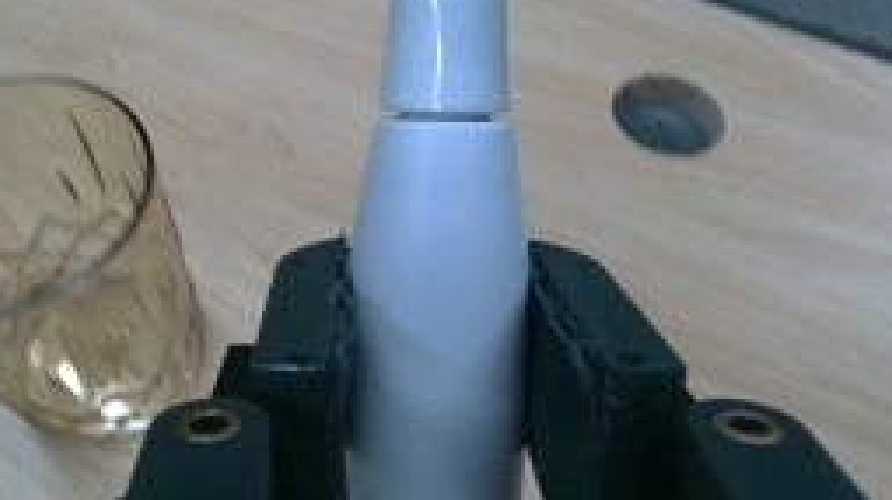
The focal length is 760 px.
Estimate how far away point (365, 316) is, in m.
0.092
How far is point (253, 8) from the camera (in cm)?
38.2
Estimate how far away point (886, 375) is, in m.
0.276
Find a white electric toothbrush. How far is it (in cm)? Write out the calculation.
Pixel: (442, 229)
Edge pixels: (351, 253), (526, 258)
Size in the image = √((526 - 351)² + (258 - 253)²) = 175 px
Real size ≈ 2.1 cm
Depth = focal length × real size / size in the image = 760 × 2.1 / 175 = 9.1 cm
